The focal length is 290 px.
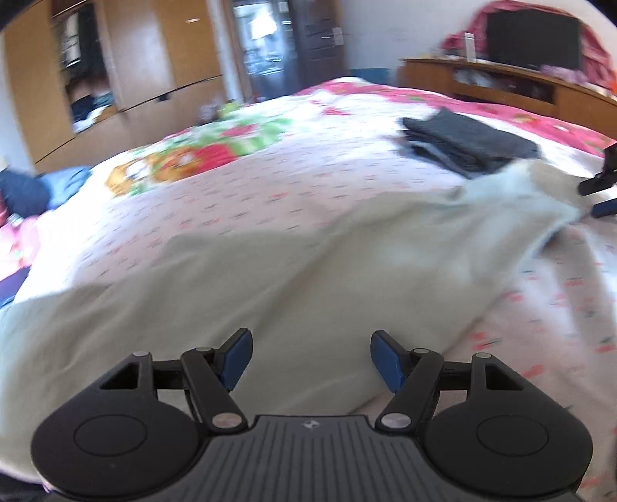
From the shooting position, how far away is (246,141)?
546 millimetres

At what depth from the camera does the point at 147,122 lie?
162.1 centimetres

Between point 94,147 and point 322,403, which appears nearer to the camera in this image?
point 322,403

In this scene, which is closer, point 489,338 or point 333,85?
point 489,338

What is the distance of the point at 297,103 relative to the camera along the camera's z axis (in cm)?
80.1

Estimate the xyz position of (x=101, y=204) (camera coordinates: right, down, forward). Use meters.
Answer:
(-0.482, -0.144, 0.526)

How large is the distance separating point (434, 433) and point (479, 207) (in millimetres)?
242

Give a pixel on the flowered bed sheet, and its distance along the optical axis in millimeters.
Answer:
(269,181), 369 millimeters

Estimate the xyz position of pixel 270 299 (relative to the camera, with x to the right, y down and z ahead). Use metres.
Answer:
(-0.024, 0.020, 0.176)

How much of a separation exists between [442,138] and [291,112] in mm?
464

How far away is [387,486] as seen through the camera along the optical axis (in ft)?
0.129

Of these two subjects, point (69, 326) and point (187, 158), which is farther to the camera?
point (187, 158)

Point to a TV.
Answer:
(533, 37)

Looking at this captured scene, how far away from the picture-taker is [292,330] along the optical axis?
16.4cm

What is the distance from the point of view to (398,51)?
1.722 meters

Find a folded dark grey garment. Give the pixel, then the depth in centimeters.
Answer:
[470, 142], 34.3 centimeters

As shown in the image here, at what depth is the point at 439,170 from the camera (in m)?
0.349

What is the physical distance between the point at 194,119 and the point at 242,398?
2169mm

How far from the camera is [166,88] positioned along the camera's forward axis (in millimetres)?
1556

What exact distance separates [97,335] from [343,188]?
28.7 cm
